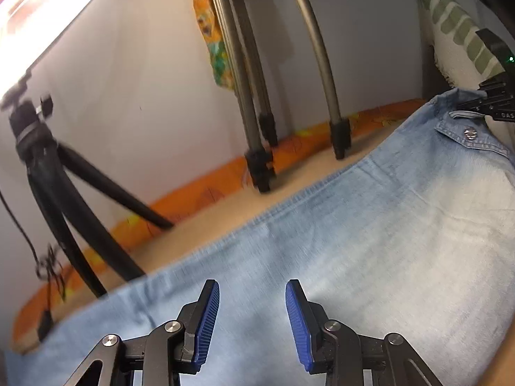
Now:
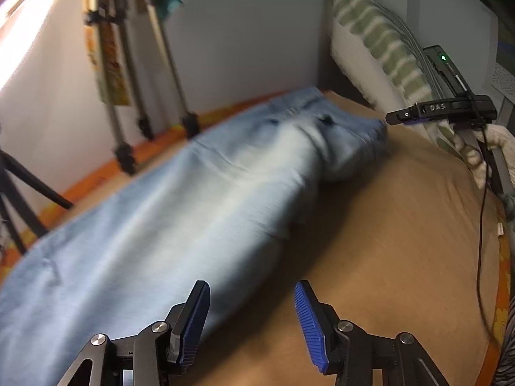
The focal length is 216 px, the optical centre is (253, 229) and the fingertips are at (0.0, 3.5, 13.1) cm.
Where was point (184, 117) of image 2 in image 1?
[333, 122]
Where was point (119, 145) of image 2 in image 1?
[251, 149]
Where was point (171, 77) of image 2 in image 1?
[325, 63]
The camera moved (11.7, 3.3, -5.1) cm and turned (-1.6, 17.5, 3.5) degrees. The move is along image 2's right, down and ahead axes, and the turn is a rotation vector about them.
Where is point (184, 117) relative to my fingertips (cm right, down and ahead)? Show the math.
In image 1: (333, 122)
Lens distortion: too large to triangulate
Depth by eye ≈ 26.3 cm
Right of the camera ≈ -9.7 cm
Down from the camera ≈ -15.6 cm
Offset = (right, down, depth) − fingertips = (-9.7, -15.6, 26.3) − (0.0, 3.5, 13.1) = (-9.7, -19.1, 13.2) cm
Between the fingers? no
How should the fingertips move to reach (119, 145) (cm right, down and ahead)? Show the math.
In image 1: (251, 149)
Lens distortion: too large to triangulate
Depth by eye ≈ 22.5 cm
Right of the camera ≈ -17.4 cm
Down from the camera ≈ -10.8 cm
Offset = (right, down, depth) − fingertips = (-17.4, -10.8, 22.5) − (0.0, 3.5, 13.1) = (-17.4, -14.3, 9.4) cm
Between the fingers? no
